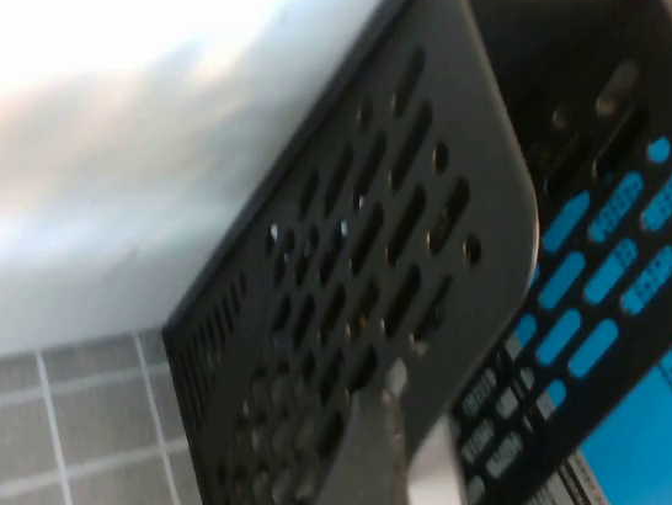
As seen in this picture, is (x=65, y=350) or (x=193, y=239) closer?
(x=193, y=239)

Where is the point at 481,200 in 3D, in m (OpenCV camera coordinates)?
(0.035, -0.013, 0.180)

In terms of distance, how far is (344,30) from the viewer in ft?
0.734

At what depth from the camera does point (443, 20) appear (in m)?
0.188

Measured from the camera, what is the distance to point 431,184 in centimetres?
19.8

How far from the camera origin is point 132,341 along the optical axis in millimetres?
405

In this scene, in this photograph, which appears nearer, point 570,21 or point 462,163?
point 462,163

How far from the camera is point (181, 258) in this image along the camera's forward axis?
13.26 inches

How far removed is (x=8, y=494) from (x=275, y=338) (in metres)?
0.161

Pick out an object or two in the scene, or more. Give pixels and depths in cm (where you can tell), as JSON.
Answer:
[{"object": "grid cloth", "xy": [31, 434], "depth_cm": 36.2}, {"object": "blue book", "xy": [646, 409]}]

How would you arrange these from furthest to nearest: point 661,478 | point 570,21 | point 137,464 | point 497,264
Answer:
point 137,464 > point 661,478 > point 570,21 > point 497,264

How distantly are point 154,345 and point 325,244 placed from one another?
0.195 meters

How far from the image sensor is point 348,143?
0.233 m

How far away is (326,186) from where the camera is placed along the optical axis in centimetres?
24.6

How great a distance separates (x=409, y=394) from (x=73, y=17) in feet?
0.432

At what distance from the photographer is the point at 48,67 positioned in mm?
193

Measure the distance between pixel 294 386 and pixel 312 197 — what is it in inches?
2.90

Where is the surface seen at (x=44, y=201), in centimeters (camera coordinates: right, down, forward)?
(-9.9, -1.7, 25.1)
